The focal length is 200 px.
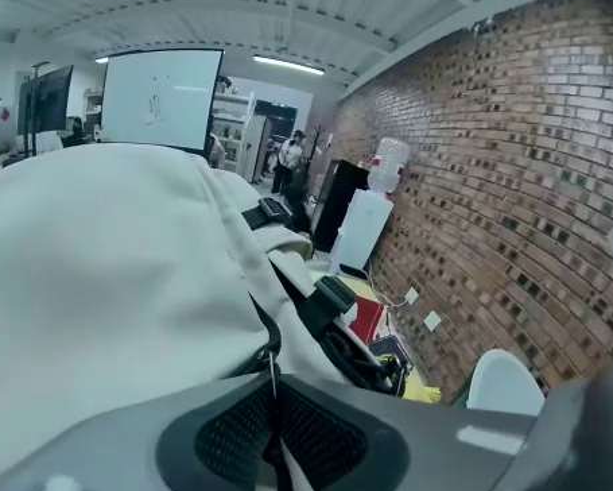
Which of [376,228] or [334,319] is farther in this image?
[376,228]

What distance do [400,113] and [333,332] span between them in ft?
7.918

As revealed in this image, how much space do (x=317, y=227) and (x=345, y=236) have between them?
2.025ft

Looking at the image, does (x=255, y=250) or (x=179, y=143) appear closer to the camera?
(x=255, y=250)

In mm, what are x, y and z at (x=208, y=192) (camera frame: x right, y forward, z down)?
(-97, 189, -56)

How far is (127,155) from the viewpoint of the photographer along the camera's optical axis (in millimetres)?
145

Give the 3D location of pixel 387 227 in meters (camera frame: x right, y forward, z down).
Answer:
(0.719, 1.810, -0.169)

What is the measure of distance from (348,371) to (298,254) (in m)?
0.118

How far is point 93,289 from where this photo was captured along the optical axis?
0.080m

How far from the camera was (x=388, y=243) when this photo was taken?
1.738 m

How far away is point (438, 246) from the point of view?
48.07 inches

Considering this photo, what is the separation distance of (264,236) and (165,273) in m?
0.094

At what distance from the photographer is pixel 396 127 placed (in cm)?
192.4

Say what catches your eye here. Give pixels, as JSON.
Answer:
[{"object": "metal slider", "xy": [272, 370]}]

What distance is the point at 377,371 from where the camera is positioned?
5.15 inches

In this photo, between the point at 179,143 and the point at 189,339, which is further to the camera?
the point at 179,143

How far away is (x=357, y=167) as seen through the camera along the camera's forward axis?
2114 mm

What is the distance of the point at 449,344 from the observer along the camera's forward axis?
0.933 metres
